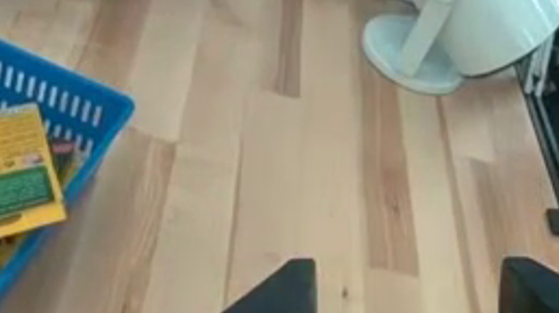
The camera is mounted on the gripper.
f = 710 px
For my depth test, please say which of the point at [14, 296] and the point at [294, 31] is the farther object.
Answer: the point at [294, 31]
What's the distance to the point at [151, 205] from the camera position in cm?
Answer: 45.1 centimetres
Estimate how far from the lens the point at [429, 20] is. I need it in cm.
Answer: 56.8 centimetres
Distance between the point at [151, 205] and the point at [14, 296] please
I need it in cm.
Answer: 10.0 centimetres
